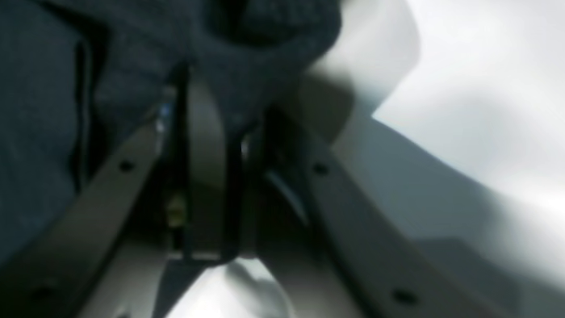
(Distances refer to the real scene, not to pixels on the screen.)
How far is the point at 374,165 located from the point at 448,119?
20 mm

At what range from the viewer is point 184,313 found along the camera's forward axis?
0.465ft

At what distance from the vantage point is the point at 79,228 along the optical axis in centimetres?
6.6

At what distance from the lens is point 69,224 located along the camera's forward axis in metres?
0.067

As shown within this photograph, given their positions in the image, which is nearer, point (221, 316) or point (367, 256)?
point (367, 256)

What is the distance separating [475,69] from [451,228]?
36 mm

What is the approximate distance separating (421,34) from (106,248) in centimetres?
7.7

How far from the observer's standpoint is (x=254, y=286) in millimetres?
128

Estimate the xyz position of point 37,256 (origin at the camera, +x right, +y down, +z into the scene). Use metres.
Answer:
(-0.035, 0.014, 0.061)

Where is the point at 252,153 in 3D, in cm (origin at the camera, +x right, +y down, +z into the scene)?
(-0.7, -0.1, 9.4)

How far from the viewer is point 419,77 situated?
0.331 feet

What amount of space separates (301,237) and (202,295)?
0.071 meters

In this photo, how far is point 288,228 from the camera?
0.083m

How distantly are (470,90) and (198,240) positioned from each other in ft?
0.216

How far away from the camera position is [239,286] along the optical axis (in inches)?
5.12

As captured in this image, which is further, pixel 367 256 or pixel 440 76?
pixel 440 76

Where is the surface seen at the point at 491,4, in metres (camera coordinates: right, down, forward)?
(0.041, -0.031, 0.092)

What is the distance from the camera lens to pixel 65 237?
0.212 ft

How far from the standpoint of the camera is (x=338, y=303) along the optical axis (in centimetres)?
6.6

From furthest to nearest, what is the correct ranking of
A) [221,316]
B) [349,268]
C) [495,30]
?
1. [221,316]
2. [495,30]
3. [349,268]

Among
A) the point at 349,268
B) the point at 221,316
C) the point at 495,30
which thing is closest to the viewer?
the point at 349,268

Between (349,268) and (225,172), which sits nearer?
(349,268)
